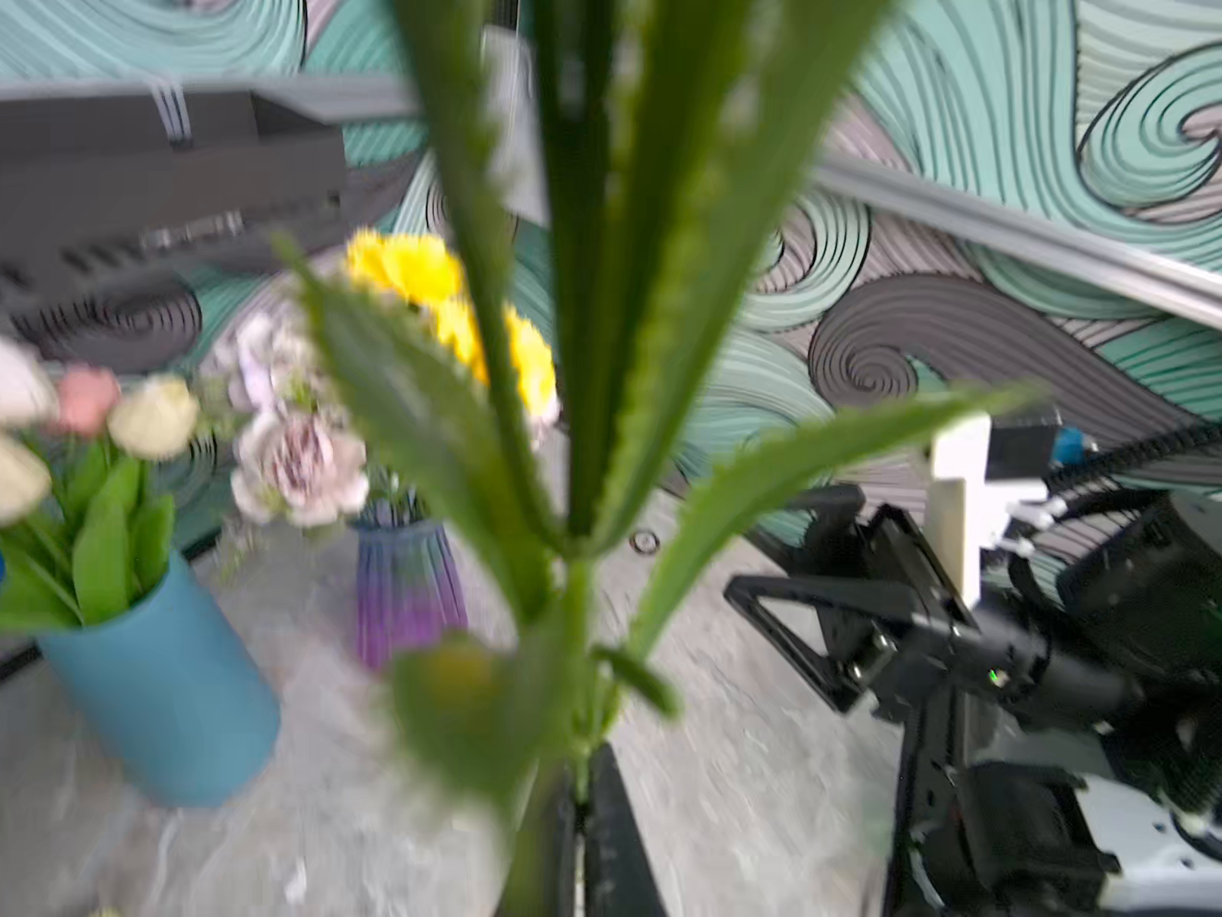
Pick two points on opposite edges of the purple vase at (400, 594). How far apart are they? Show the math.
Actual size ≈ 8.6 cm
Opposite edges: (357, 599), (461, 589)
Apparent size = √((461 − 357)² + (599 − 589)²) = 104 px
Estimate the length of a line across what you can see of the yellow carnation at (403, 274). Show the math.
Actual size ≈ 3.5 cm
Opposite edges: (401, 298), (407, 236)
Apparent size = √((407 − 401)² + (298 − 236)²) = 62 px
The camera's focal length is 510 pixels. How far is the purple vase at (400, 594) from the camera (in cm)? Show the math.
Depth = focal length × actual size ÷ apparent size = 510 × 8.6 ÷ 104 = 42.2 cm
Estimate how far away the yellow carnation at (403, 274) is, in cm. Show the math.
Depth = focal length × actual size ÷ apparent size = 510 × 3.5 ÷ 62 = 28.8 cm
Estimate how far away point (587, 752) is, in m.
0.090
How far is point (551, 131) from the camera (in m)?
0.075
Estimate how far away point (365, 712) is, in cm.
47.5
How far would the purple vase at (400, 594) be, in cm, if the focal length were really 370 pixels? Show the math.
Depth = focal length × actual size ÷ apparent size = 370 × 8.6 ÷ 104 = 30.6 cm
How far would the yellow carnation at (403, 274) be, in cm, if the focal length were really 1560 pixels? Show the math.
Depth = focal length × actual size ÷ apparent size = 1560 × 3.5 ÷ 62 = 88.1 cm
